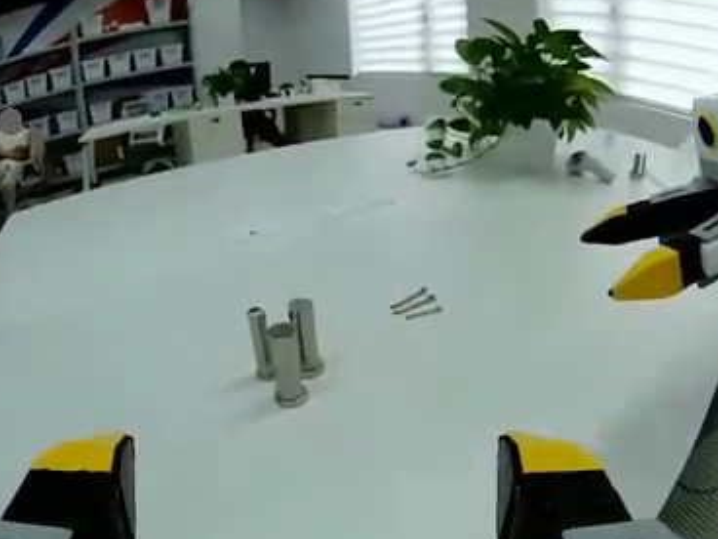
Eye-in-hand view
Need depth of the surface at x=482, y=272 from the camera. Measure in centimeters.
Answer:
That's 47.1 centimeters.
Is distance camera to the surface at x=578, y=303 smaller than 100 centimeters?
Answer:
Yep.
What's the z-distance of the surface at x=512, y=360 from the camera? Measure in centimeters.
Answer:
Around 33.1 centimeters.
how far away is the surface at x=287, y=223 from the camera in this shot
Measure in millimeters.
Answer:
It's 620 millimeters away.
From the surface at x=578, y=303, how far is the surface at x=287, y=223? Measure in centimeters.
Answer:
Around 42.4 centimeters, point to point.
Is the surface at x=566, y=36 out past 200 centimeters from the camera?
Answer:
Nope.
